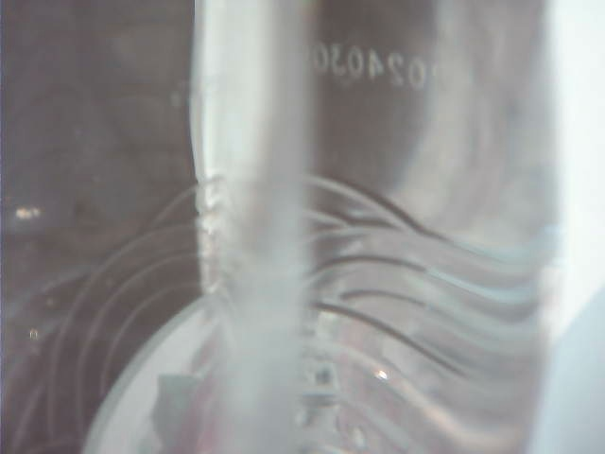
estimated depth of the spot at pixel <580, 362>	15.8 centimeters
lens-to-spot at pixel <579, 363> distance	15.8 centimeters
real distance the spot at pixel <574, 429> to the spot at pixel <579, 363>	2.7 centimeters
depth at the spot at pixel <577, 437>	16.1 centimeters
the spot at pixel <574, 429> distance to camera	16.3 centimeters
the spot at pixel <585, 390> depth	15.6 centimeters
